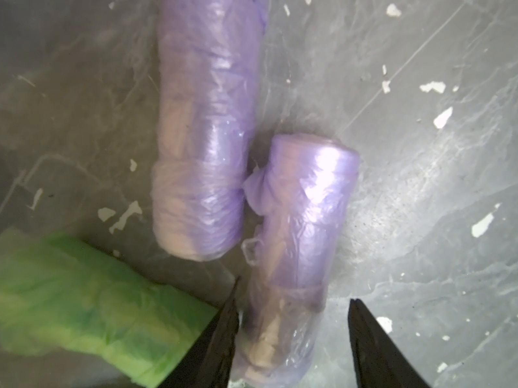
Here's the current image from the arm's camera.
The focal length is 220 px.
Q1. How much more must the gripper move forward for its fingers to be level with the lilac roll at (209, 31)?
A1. About 0.019 meters along the axis.

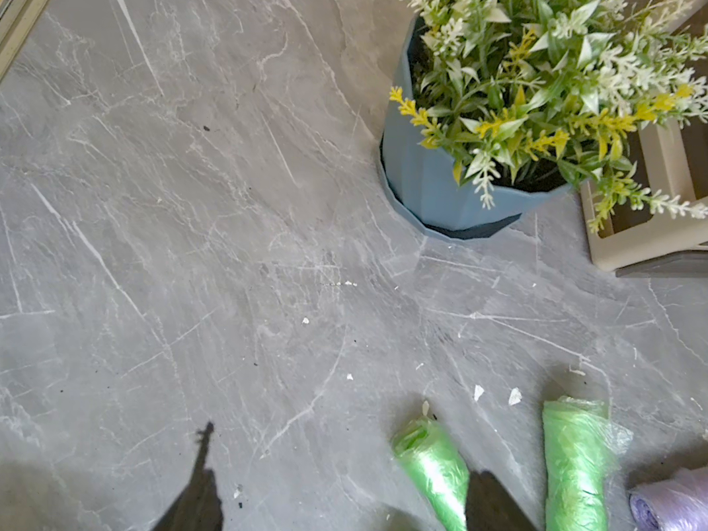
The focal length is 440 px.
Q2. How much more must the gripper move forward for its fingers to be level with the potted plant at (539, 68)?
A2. About 0.169 meters along the axis.

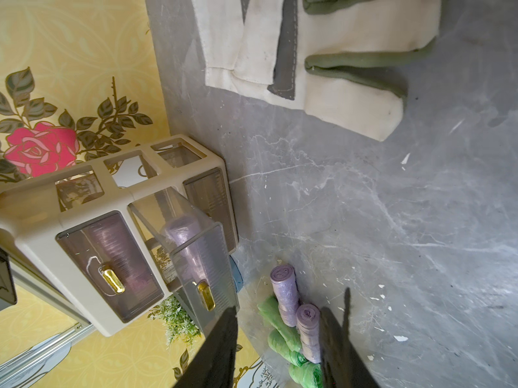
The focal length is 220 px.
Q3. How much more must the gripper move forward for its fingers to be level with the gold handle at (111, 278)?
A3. About 0.163 meters along the axis.

